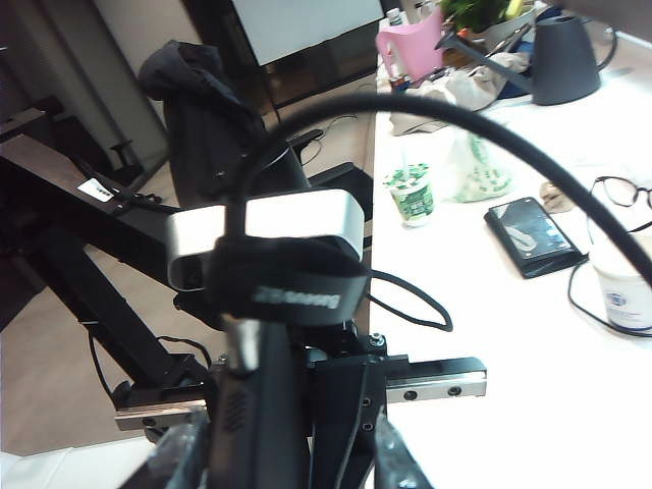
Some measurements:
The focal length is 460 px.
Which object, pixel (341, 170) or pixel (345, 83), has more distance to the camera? pixel (345, 83)
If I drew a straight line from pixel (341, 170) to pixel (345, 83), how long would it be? 3.56 m
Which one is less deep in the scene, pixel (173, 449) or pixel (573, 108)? pixel (173, 449)
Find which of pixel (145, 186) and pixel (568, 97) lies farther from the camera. pixel (145, 186)
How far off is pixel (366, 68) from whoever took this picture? 4.83 m
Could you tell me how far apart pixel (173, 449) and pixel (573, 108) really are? 1.15 m
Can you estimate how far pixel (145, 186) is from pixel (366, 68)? 2.60 m
